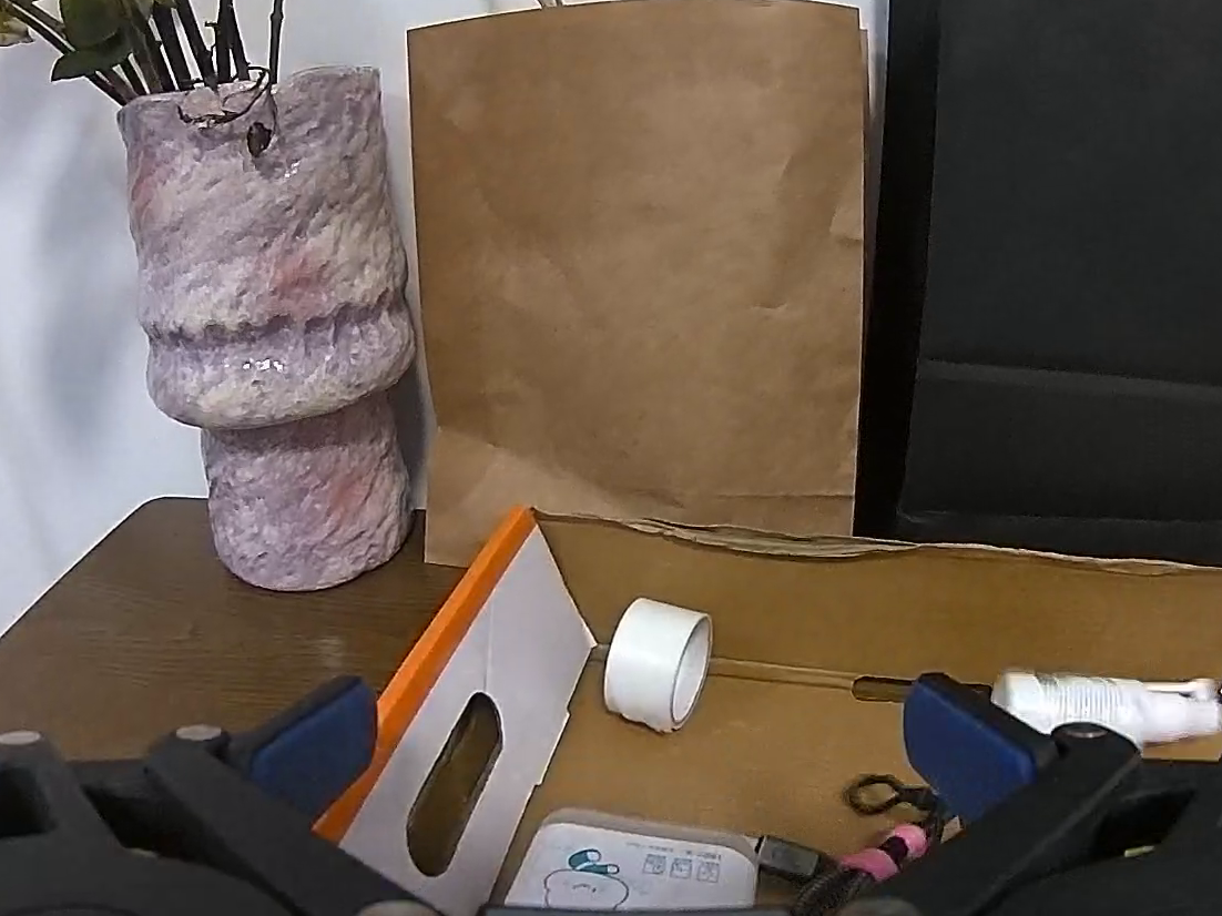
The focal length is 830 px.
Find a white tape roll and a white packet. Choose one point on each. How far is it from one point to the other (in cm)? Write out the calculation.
White tape roll: at (655, 663), depth ~ 28.2 cm
White packet: at (631, 862), depth ~ 19.9 cm
Offset across the image ~ 3.6 cm
Depth offset = 28.2 - 19.9 = 8.3 cm
Total distance = sqrt(offset across the image**2 + depth offset**2) = sqrt(3.6**2 + 8.3**2) = 9.0 cm
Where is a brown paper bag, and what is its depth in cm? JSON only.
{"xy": [640, 257], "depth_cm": 34.2}
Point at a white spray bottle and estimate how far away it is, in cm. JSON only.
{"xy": [1102, 700], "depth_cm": 26.8}
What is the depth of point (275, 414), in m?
0.33
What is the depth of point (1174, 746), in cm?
27.3
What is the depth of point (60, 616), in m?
0.35
